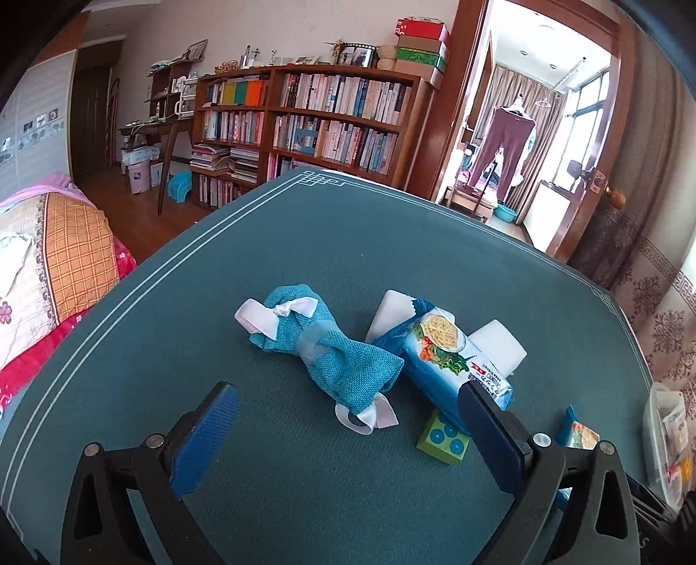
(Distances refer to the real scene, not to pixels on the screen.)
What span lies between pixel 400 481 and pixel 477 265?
29.1 centimetres

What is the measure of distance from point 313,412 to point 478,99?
4163 mm

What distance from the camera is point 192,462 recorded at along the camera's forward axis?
0.205 ft

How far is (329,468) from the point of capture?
13.3cm

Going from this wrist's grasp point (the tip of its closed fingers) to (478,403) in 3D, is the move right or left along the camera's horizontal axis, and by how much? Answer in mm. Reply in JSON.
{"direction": "right", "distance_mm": 49}

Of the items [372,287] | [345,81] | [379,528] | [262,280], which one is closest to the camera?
[379,528]

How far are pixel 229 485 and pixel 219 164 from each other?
1.965m

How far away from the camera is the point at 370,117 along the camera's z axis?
103.3 centimetres

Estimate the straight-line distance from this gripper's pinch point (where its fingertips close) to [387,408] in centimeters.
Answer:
4.0

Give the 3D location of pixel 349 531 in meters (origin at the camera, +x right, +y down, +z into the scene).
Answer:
(-0.001, 0.122, 0.107)

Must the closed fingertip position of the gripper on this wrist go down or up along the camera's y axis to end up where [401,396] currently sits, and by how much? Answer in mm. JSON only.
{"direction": "down", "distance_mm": 29}

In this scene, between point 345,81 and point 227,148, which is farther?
point 227,148

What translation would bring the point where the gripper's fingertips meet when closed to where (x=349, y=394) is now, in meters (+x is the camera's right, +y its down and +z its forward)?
(0.000, 0.010, 0.000)

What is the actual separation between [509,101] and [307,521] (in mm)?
4834

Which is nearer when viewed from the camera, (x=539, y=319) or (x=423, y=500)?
(x=423, y=500)

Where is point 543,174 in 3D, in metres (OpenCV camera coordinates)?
(2.987, -2.031, 2.977)

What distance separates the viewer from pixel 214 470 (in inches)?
4.57

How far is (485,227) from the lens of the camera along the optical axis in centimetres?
44.6

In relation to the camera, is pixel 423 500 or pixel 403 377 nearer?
pixel 423 500

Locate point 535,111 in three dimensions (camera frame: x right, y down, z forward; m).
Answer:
(2.947, -3.107, 2.631)

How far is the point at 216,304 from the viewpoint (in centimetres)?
20.5

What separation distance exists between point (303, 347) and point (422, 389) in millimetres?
77

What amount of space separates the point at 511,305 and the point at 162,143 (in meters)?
3.229

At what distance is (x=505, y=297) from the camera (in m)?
0.292

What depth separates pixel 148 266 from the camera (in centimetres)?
21.8

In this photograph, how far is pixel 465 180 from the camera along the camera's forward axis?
8.557ft

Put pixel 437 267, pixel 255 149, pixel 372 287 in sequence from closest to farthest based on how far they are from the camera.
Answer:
pixel 372 287 → pixel 437 267 → pixel 255 149
